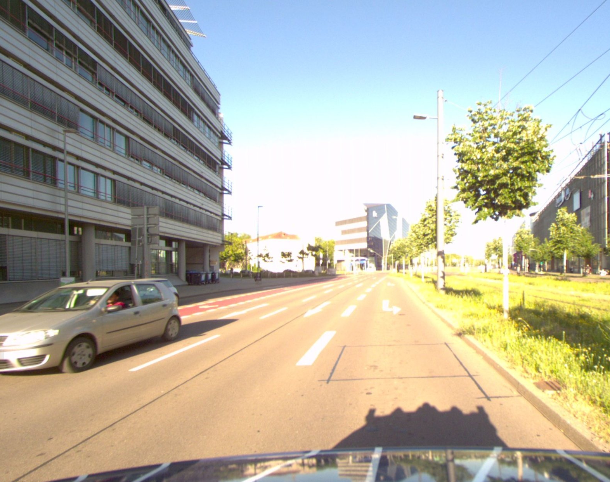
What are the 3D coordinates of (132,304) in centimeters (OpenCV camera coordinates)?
(-333, 131, 795)

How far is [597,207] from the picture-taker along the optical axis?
2131 inches

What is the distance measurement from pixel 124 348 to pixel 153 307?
1442 millimetres

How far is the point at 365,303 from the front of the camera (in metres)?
16.1

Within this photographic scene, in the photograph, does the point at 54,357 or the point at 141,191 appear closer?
the point at 54,357

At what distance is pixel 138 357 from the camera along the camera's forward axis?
26.0 ft

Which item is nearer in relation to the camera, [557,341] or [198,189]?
[557,341]

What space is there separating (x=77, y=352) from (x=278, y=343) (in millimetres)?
3546

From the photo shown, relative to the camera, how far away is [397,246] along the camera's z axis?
5304cm

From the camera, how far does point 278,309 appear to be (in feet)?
50.3

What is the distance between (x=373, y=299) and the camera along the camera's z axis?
17.7 metres

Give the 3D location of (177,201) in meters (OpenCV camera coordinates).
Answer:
(-10.29, -3.18, 33.64)

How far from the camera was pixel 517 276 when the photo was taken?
116ft

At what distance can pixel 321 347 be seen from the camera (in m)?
7.54

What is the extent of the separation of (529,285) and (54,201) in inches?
1196

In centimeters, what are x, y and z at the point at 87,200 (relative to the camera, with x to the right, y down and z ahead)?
(-1160, -208, 2303)

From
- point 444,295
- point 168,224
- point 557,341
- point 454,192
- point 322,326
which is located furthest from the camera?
point 168,224

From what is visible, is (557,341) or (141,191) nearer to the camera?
(557,341)

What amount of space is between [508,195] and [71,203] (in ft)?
71.9

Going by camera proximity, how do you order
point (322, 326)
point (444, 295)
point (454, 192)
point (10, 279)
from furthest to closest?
point (10, 279) → point (444, 295) → point (322, 326) → point (454, 192)

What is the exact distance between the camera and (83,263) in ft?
77.6

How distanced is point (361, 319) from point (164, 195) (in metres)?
24.6

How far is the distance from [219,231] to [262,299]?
24.2 m
